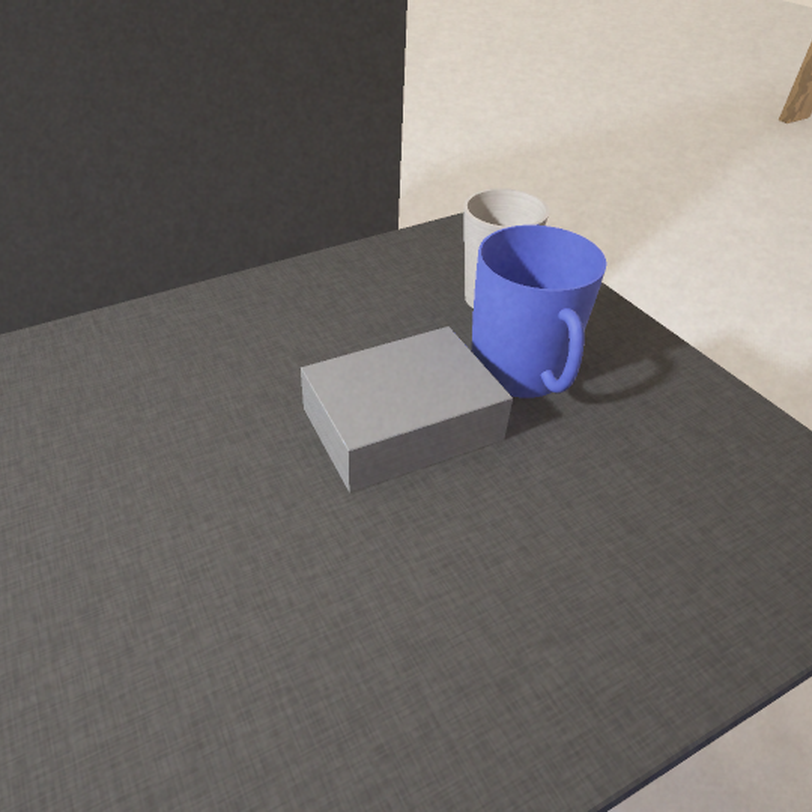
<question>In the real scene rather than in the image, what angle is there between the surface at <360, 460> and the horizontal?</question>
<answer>Approximately 90 degrees.</answer>
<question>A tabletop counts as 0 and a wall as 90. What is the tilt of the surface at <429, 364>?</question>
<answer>Approximately 0 degrees.</answer>
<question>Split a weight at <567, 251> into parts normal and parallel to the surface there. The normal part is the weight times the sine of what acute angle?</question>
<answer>Approximately 2 degrees.</answer>
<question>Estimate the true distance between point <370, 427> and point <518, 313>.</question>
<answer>Approximately 13.9 cm.</answer>
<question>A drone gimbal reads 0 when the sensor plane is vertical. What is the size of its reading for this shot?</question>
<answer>Approximately 43 degrees.</answer>
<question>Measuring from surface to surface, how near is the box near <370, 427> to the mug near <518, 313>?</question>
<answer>Approximately 1.5 cm.</answer>
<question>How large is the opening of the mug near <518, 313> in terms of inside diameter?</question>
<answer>Approximately 9.0 cm.</answer>
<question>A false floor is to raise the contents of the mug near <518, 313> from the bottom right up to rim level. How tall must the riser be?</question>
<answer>Approximately 10.5 cm.</answer>
